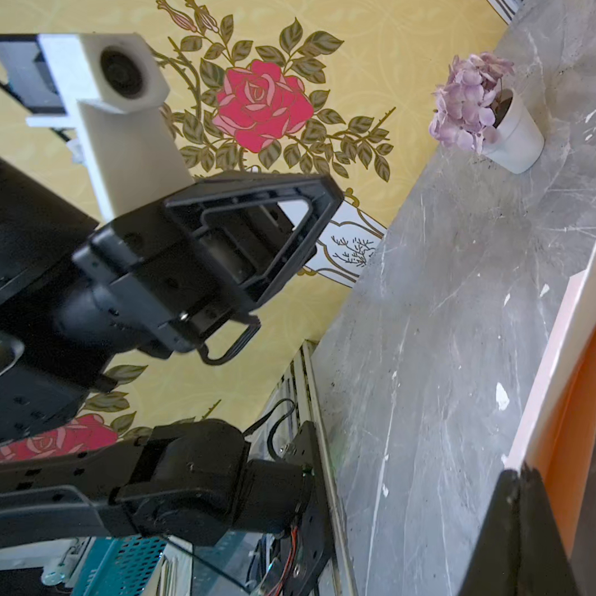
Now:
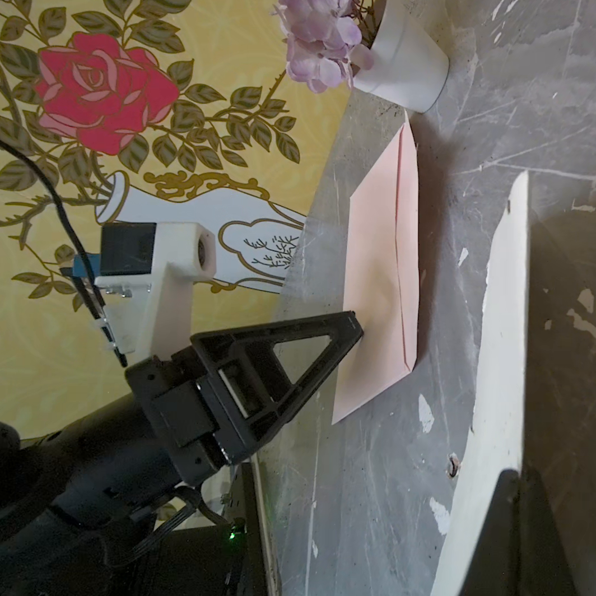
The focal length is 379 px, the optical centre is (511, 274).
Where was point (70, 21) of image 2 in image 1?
[253, 51]
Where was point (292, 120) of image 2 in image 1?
[390, 147]
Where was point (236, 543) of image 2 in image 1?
[306, 480]
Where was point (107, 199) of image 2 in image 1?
hidden
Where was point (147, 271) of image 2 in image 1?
moved
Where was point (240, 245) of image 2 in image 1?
[328, 240]
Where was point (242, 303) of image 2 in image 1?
[316, 288]
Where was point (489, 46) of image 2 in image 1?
[581, 141]
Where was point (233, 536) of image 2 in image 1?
[303, 476]
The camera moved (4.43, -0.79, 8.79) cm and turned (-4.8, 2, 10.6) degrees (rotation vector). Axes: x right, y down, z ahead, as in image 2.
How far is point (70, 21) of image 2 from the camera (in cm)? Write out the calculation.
Same point in image 1: (253, 51)
Lens distortion: small, but non-square pixels can throw off triangulation
Depth ≈ 41.1 cm
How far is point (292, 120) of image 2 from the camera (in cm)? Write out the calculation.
Same point in image 1: (390, 147)
Lens distortion: small, but non-square pixels can throw off triangulation
Depth ≈ 55.1 cm
